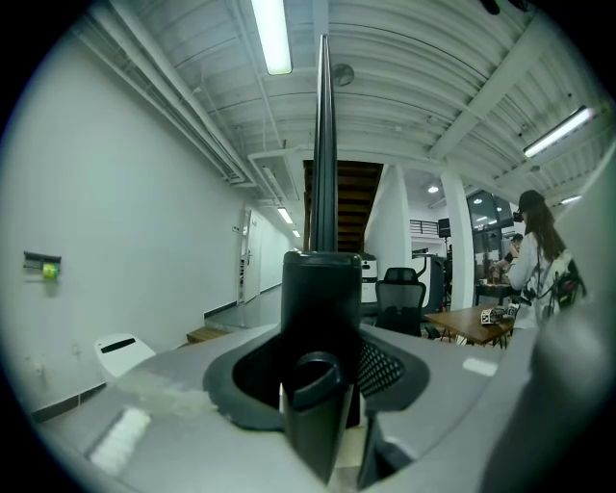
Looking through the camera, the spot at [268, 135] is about 166.8 centimeters away.
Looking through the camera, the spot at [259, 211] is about 360.6 centimeters away.
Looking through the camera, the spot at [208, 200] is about 185.9 centimeters away.
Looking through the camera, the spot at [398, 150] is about 157.8 centimeters away.
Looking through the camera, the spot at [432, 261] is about 183.2 centimeters away.
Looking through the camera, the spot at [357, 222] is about 290.1 centimeters away.
